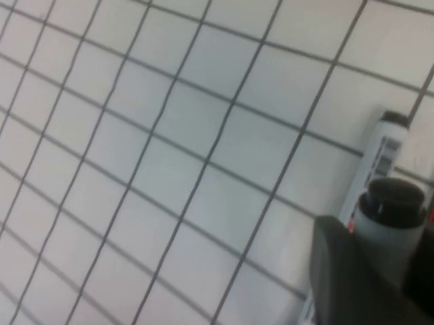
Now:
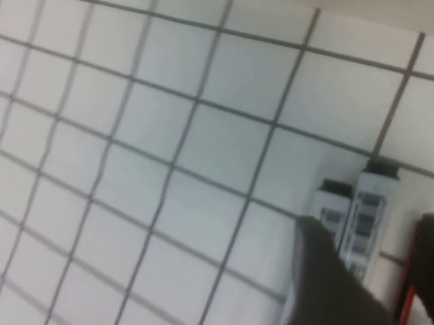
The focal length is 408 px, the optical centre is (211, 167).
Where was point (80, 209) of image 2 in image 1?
[140, 142]
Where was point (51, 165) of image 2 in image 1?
[113, 102]
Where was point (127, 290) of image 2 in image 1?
[183, 214]
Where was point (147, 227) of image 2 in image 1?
[204, 159]
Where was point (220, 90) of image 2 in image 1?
[282, 32]
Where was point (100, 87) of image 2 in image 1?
[165, 30]
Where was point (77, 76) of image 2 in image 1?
[142, 20]
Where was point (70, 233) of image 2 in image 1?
[130, 164]
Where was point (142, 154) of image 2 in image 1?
[203, 91]
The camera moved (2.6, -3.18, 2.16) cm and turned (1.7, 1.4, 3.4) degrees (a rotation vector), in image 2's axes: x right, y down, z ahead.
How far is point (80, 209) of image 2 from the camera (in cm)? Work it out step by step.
In image 1: (140, 142)
Lens distortion: small
Corrected for the turn = (140, 142) rotated by (-1.7, -1.4, -3.4) degrees = (129, 159)
Disparity in y = 159 - 209 = -50 px
Pixels from centre = 159 - 167 = -8 px
Depth = (focal length × move down - pixels from centre × move ahead) / disparity = (408 × (-3.18) - (-8) × 2.16) / (-50) = (-1297.44 - (-17.28)) / (-50) = -1280.16 / (-50) = 25.6 cm
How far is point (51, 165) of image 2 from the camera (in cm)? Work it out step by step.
In image 1: (113, 102)
Lens distortion: small
Corrected for the turn = (113, 102) rotated by (-1.7, -1.4, -3.4) degrees = (99, 120)
Disparity in x = 99 - 51 = 48 px
Pixels from centre = 99 - 211 = -112 px
Depth = (focal length × move right - pixels from centre × move ahead) / disparity = (408 × 2.6 - (-112) × 2.16) / 48 = (1060.8 - (-241.92)) / 48 = 1302.72 / 48 = 27.1 cm
